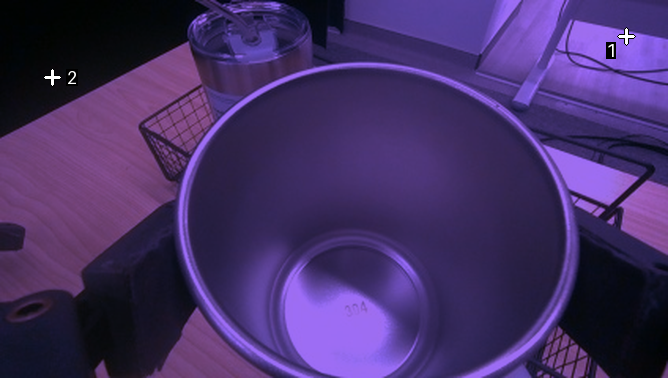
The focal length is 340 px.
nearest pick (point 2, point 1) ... Point 2.
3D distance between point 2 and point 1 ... 2635 millimeters.
